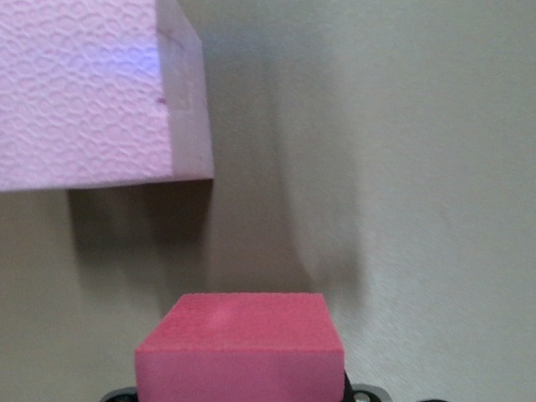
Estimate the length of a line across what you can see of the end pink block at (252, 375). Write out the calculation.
Real size ≈ 5.8 cm
Edge pixels: (136, 375), (344, 375)
Size in the image = 344 − 136 = 208 px
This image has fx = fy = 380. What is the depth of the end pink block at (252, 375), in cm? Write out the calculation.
Distance = focal length × real size ÷ size in the image = 380 × 5.8 ÷ 208 = 10.6 cm
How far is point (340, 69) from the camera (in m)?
0.16
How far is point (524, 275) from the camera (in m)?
0.17
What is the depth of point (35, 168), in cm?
11.5
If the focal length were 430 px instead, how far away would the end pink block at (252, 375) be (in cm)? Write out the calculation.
Distance = focal length × real size ÷ size in the image = 430 × 5.8 ÷ 208 = 12.0 cm
